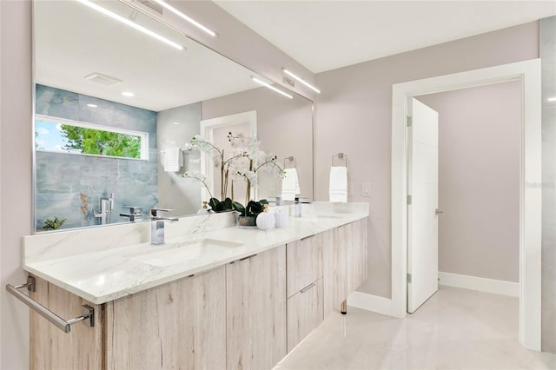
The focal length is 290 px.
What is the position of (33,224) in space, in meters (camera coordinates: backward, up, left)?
(-1.14, -0.15, 0.96)

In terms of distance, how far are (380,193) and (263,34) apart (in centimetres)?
173

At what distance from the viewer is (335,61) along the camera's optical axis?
9.24 feet

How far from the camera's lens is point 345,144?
2.94m

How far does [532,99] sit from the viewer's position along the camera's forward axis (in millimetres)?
2094

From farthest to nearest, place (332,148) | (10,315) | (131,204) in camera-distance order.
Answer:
(332,148)
(131,204)
(10,315)

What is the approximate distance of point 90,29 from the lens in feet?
4.25

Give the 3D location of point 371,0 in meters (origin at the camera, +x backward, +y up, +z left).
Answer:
(-1.90, 1.21, -0.61)

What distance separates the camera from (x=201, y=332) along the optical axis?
42.5 inches

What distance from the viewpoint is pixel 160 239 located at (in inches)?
57.2

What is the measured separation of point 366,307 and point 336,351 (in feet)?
2.76

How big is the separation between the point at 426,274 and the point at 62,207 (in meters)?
3.10

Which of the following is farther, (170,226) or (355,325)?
(355,325)

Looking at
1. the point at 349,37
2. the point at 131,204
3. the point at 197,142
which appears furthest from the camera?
the point at 349,37

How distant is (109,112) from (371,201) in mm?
2278

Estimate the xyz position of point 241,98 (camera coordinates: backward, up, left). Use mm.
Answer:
(-2178, 648, 277)

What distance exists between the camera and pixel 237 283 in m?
1.24

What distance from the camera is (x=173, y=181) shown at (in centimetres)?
168

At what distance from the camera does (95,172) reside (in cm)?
130

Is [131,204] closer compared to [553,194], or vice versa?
[131,204]

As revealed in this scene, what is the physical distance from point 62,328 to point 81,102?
93cm

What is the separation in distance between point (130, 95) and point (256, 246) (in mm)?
982

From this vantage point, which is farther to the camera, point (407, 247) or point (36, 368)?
point (407, 247)
